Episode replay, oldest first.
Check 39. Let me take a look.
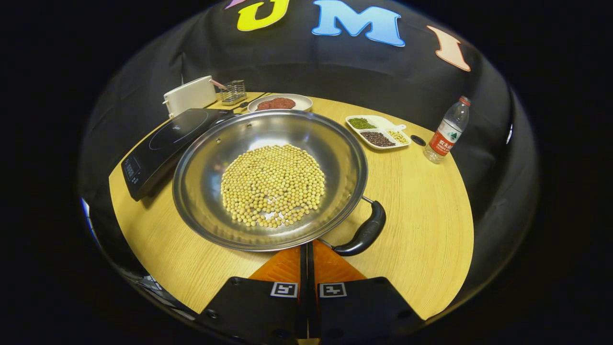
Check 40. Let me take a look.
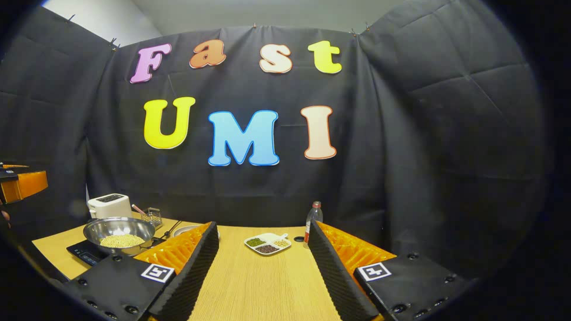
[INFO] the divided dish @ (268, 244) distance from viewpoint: 690mm
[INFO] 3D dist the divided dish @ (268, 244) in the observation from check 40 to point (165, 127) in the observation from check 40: 832mm
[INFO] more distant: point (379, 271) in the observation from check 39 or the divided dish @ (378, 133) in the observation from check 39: the divided dish @ (378, 133) in the observation from check 39
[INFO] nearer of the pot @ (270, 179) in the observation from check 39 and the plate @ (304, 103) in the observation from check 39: the pot
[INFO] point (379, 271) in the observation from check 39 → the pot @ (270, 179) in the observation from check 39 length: 217mm
